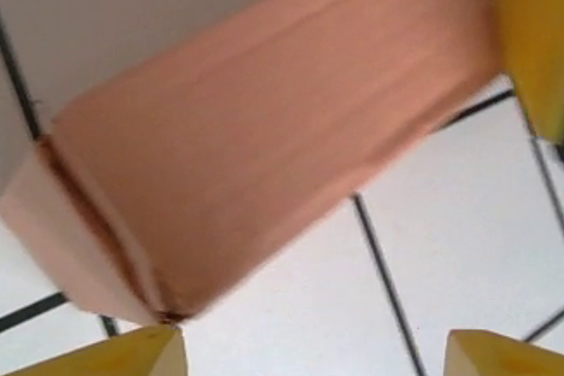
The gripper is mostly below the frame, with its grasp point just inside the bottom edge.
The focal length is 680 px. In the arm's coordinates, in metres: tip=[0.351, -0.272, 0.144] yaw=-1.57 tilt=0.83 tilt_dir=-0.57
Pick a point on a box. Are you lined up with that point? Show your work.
Box: at (294, 111)
Spot straight below the gripper: (101, 309)
Offset right in the image ≈ 0.012 m
Offset up in the image ≈ 0.042 m
Image right, in the arm's axes = (cos(yaw), sin(yaw)) = (cos(-1.57), sin(-1.57)) = (0.001, -1.000)
Image up, in the arm's axes = (-sin(yaw), cos(yaw)) = (1.000, 0.001)
Move = offset right × image right + offset up × image up = 0.012 × (0.001, -1.000) + 0.042 × (1.000, 0.001) = (0.042, -0.012) m
New position = tip + move = (0.351, -0.272) + (0.042, -0.012) = (0.393, -0.284) m
Length of the move = √(0.042² + (-0.012)²) = 0.044 m
Lined up (within 0.02 m)? 0.044 ≥ 0.02, so no
